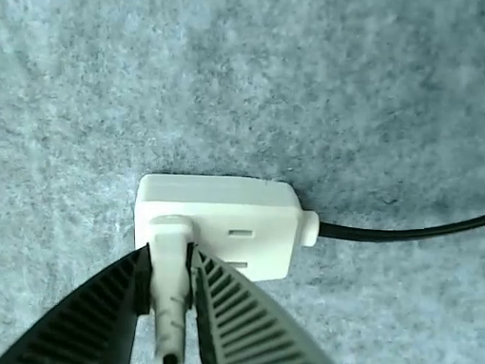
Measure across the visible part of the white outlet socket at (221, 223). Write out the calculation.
Physical size ~ 5.9 cm
Edge pixels: (134, 209), (316, 240)
Apparent size = sqrt((316 - 134)**2 + (240 - 209)**2) = 185 px
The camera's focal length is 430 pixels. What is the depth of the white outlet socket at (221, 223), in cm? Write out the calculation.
Depth = focal length * physical size / apparent size = 430 * 5.9 / 185 = 13.7 cm
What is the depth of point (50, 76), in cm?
12.7
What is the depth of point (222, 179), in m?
0.14
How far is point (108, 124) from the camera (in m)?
0.13
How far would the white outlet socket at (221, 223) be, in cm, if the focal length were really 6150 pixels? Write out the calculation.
Depth = focal length * physical size / apparent size = 6150 * 5.9 / 185 = 196.1 cm
